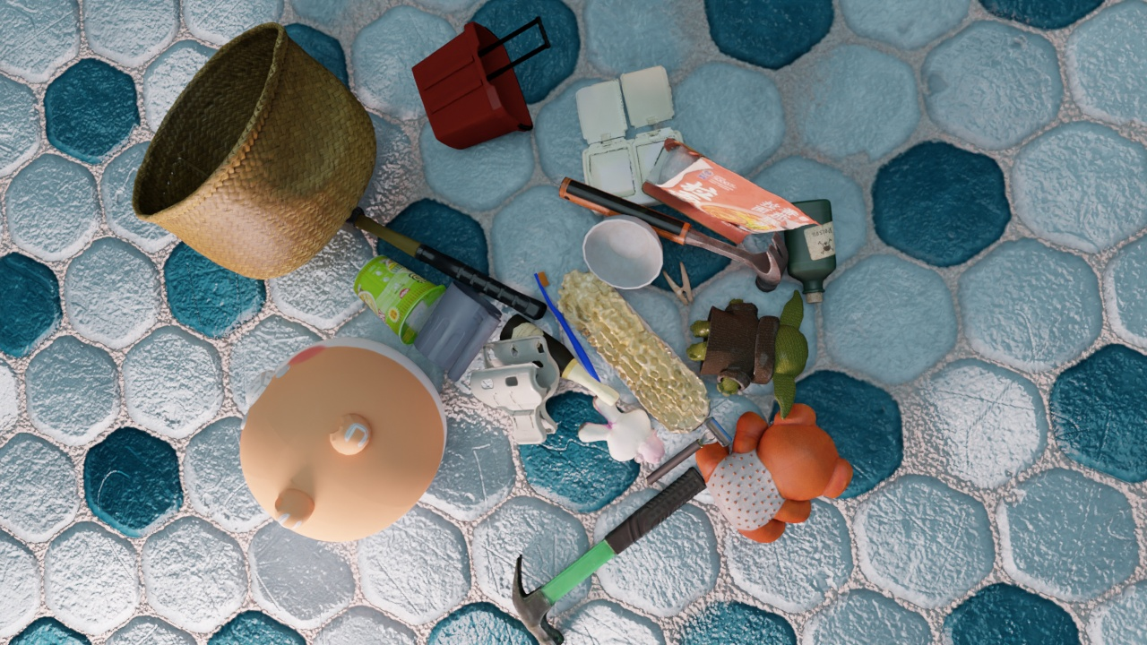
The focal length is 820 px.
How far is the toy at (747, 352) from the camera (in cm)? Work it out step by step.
Opposite edges: (786, 302), (786, 415)
Physical size ~ 14.7 cm
Apparent size = 415 - 302 = 113 px
Depth = focal length * physical size / apparent size = 820 * 14.7 / 113 = 106.7 cm
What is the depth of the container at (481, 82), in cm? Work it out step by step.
Opposite edges: (540, 17), (440, 141)
Physical size ~ 21.8 cm
Apparent size = sqrt((540 - 440)**2 + (141 - 17)**2) = 159 px
Depth = focal length * physical size / apparent size = 820 * 21.8 / 159 = 112.4 cm
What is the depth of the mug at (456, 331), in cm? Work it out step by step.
Opposite edges: (481, 294), (432, 363)
Physical size ~ 11.7 cm
Apparent size = sqrt((481 - 432)**2 + (363 - 294)**2) = 85 px
Depth = focal length * physical size / apparent size = 820 * 11.7 / 85 = 112.9 cm
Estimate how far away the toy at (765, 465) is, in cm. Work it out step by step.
Opposite edges: (718, 508), (828, 434)
Physical size ~ 17.2 cm
Apparent size = sqrt((828 - 718)**2 + (508 - 434)**2) = 133 px
Depth = focal length * physical size / apparent size = 820 * 17.2 / 133 = 106.0 cm
